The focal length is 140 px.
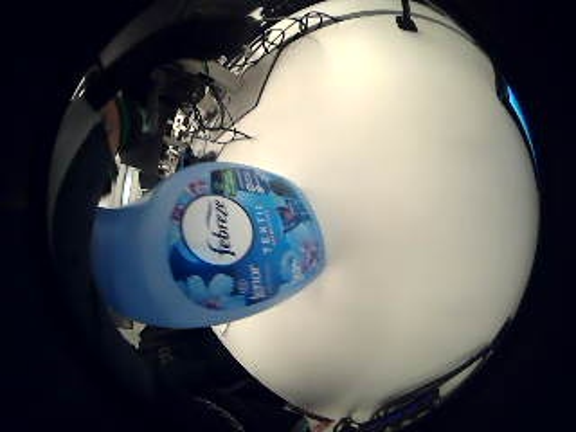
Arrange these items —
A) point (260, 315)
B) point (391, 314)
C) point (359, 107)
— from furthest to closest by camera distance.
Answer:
point (260, 315) > point (359, 107) > point (391, 314)

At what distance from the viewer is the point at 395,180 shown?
0.072 m

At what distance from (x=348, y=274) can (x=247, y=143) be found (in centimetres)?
20.9

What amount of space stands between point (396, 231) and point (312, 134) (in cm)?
10.7

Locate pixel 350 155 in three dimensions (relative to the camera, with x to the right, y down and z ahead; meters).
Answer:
(0.043, -0.039, 0.094)

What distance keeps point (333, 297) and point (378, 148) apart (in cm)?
11.4

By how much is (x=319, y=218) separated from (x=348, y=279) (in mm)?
51

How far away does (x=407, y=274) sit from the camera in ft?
0.198

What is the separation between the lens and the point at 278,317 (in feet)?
0.388

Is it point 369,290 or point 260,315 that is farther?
point 260,315

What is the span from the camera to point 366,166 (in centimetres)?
8.6

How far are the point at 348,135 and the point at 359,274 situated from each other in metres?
0.104

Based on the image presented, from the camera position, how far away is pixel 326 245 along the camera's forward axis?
0.099 m

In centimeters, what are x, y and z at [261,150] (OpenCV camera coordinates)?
(-3.9, -7.4, 16.3)

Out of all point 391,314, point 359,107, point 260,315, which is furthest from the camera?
point 260,315

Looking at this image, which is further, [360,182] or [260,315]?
[260,315]

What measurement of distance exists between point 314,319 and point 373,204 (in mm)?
105

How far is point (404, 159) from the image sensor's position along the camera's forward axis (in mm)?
69

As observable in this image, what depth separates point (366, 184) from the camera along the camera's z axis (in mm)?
85

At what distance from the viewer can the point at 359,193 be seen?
0.288ft

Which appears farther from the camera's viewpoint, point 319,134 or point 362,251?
point 319,134

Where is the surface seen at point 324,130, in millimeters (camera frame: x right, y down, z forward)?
(29, -70, 110)

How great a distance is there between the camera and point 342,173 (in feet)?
0.317
